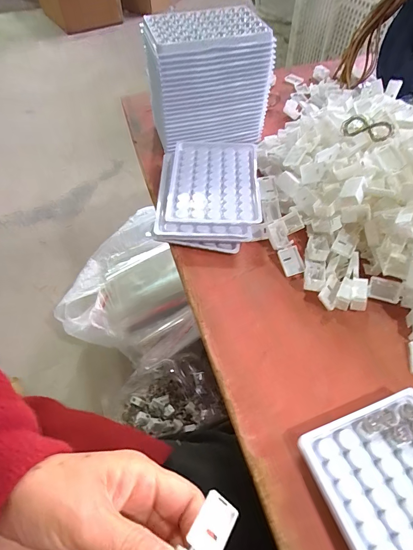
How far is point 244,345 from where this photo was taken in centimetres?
27.5

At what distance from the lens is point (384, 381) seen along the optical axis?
0.859 ft

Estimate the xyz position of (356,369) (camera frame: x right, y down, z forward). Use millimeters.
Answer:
(121, 76, 269)

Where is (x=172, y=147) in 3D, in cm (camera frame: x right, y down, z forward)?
(-4.0, -15.1, 39.6)

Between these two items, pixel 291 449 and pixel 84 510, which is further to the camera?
pixel 291 449

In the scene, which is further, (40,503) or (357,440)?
(357,440)

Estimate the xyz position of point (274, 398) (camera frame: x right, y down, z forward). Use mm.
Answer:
(52, 94, 254)

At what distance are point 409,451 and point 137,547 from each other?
0.580 feet

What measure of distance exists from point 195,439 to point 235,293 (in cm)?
14.4

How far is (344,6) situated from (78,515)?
1404 millimetres

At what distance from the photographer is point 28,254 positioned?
1.021 metres

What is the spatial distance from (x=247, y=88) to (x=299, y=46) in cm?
117.2

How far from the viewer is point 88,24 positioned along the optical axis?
1.870 meters

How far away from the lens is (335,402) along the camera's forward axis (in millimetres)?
254

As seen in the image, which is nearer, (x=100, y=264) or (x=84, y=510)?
(x=84, y=510)

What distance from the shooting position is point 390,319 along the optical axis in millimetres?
293

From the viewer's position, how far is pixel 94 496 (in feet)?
0.584

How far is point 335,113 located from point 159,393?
0.613 meters

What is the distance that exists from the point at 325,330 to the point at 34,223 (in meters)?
1.045

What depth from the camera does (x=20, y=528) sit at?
6.82 inches

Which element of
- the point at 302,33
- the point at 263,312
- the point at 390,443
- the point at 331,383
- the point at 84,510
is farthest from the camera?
the point at 302,33

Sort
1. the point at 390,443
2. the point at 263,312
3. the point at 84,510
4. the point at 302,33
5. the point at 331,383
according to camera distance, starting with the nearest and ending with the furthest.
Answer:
the point at 84,510, the point at 390,443, the point at 331,383, the point at 263,312, the point at 302,33

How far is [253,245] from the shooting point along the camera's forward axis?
1.123 ft
